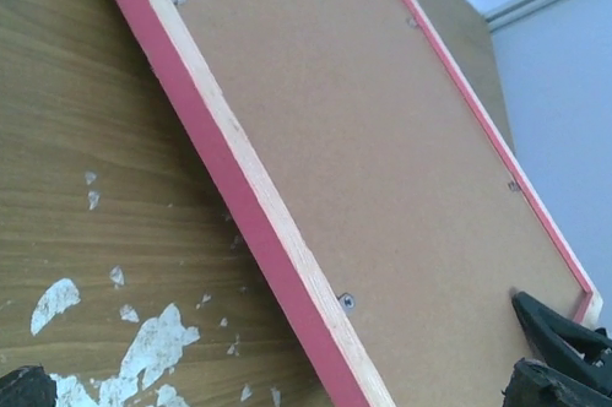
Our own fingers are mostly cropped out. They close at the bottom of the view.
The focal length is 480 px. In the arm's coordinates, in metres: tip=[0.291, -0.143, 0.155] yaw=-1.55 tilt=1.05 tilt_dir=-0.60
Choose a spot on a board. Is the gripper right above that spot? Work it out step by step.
Board: pixel (366, 173)
Going straight down, the gripper lands at: (21, 392)
Error right in the image ≈ 0.153 m
Error up in the image ≈ 0.123 m
Image right, in the arm's axes = (cos(yaw), sin(yaw)) = (cos(-1.55), sin(-1.55)) = (0.021, -1.000)
Image up, in the arm's axes = (-sin(yaw), cos(yaw)) = (1.000, 0.021)
Move = error right × image right + error up × image up = 0.153 × (0.021, -1.000) + 0.123 × (1.000, 0.021) = (0.126, -0.150) m
New position = tip + move = (0.291, -0.143) + (0.126, -0.150) = (0.417, -0.293) m
Length of the move = √(0.126² + (-0.150)²) = 0.196 m
Lined up (within 0.02 m)? 0.196 ≥ 0.02, so no
